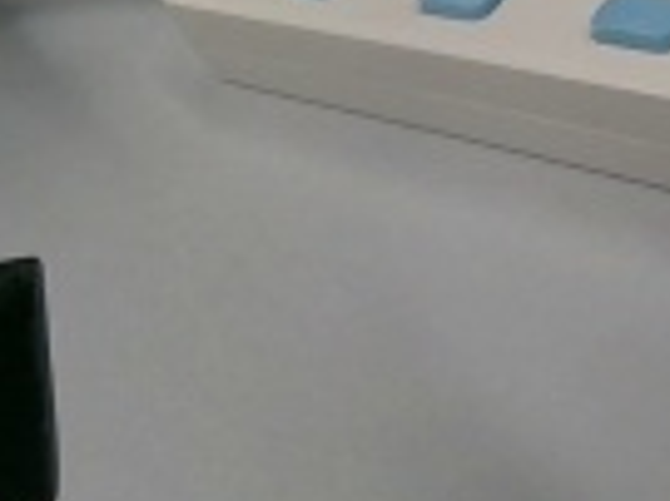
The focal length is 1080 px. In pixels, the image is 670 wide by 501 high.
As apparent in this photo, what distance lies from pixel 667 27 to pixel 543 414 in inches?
2.86

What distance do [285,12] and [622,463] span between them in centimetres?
12.5

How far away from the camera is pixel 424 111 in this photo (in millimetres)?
234

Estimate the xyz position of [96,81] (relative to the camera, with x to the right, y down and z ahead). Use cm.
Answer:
(-6.6, -4.8, 31.3)

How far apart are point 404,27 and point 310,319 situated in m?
0.063

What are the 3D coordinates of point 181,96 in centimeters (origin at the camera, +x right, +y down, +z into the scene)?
(-4.0, -4.1, 29.2)

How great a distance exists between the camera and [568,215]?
21.2 cm

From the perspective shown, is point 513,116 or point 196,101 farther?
point 196,101

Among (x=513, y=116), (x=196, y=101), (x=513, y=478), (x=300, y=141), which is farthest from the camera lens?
(x=196, y=101)

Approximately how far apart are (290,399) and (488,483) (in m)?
0.047

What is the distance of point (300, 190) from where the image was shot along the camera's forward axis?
24.9 cm

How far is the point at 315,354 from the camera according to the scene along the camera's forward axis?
218 millimetres

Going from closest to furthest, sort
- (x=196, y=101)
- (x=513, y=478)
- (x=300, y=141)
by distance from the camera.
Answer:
(x=513, y=478) → (x=300, y=141) → (x=196, y=101)

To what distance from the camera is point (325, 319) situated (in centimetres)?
22.2

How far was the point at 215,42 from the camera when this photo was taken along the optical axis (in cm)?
26.6

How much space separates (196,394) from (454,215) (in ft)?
0.211

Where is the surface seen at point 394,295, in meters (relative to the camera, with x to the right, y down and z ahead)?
(0.013, 0.009, 0.219)

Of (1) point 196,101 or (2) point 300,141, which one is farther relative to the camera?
(1) point 196,101

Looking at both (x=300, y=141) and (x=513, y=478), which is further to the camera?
(x=300, y=141)

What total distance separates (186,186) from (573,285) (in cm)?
10.6

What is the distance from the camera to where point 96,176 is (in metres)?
0.285

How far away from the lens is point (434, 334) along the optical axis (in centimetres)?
20.9

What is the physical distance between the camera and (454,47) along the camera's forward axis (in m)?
0.211
